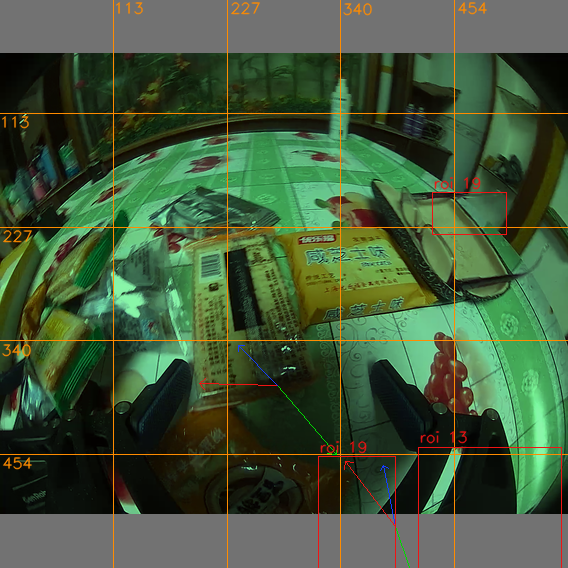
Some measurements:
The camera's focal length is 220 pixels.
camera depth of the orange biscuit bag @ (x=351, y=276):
12.8 centimetres
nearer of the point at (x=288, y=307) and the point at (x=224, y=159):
the point at (x=288, y=307)
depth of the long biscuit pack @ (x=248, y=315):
11.1 centimetres
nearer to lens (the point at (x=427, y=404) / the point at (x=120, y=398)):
the point at (x=427, y=404)
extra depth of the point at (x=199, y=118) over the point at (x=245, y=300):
71.6 centimetres
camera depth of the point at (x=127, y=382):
10.4 centimetres
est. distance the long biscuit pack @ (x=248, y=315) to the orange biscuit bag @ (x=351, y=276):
6.6 centimetres
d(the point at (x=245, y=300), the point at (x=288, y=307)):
2.4 centimetres
